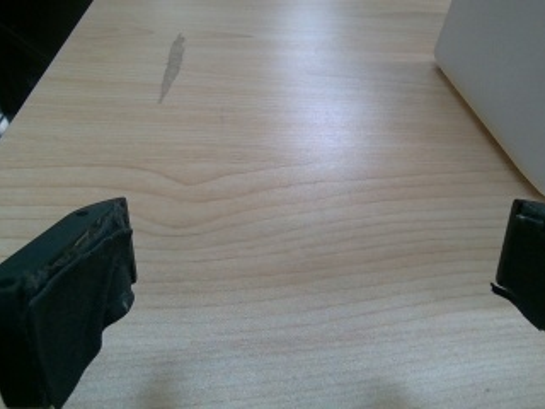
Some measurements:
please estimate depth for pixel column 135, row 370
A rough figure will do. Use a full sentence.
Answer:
The photo places pixel column 135, row 370 at a depth of 11 centimetres.
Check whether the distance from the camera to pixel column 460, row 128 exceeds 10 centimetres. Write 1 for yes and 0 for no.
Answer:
1
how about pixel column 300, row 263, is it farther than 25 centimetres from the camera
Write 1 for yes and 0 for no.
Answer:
0
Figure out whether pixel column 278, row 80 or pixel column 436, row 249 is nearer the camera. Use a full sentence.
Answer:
Out of pixel column 436, row 249 and pixel column 278, row 80, closest to the camera is pixel column 436, row 249.
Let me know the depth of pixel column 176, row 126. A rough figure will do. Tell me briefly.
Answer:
The depth of pixel column 176, row 126 is 20 centimetres.
